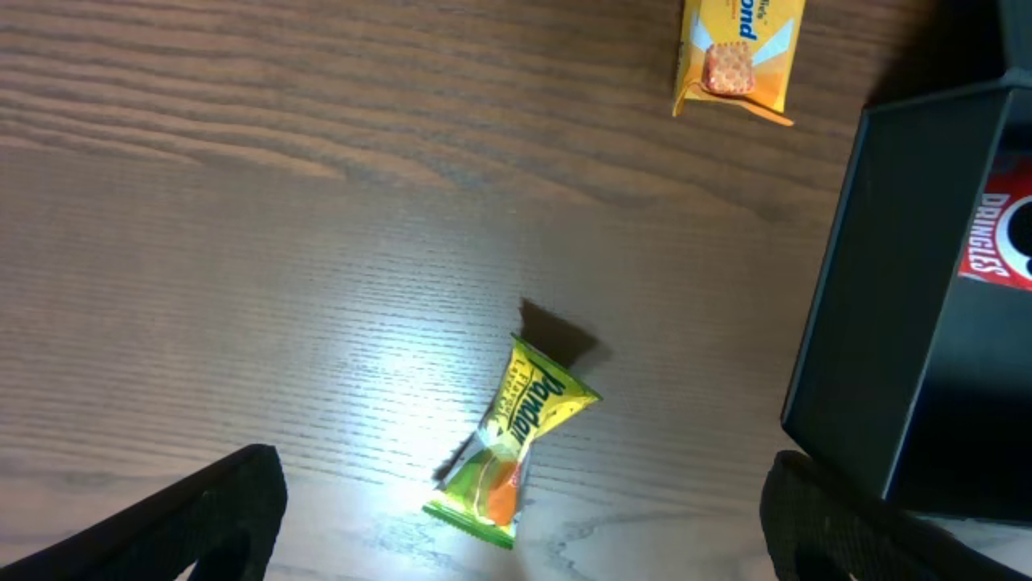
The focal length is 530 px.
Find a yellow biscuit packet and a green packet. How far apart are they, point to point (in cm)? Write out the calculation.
Yellow biscuit packet: at (739, 33), depth ≈ 23.4 cm
Green packet: at (474, 501), depth ≈ 28.8 cm
Difference across the image ≈ 26.3 cm
Depth difference = 28.8 - 23.4 = 5.4 cm
Total distance = √(difference across the image² + depth difference²) = √(26.3² + 5.4²) = 26.8 cm
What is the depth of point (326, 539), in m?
0.32
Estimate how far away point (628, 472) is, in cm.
31.3
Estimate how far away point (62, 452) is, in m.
0.31
